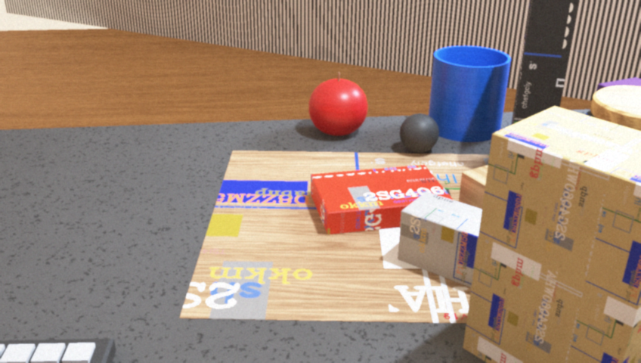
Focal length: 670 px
distance from camera to the box at pixel <370, 197> (centimetres) = 59.8
the ball at pixel <419, 133> camera distance (centimetres) = 71.2
the mug at pixel <469, 92> distance from the ball at pixel <419, 133> (centimetres) = 8.1
the box at pixel <370, 197> to the spot at pixel <489, 108> straight line (centimetres) = 23.3
the mug at pixel <469, 92> depth (from camera) (centimetres) = 74.0
camera-to-spot at pixel <375, 134> distance (centimetres) = 78.5
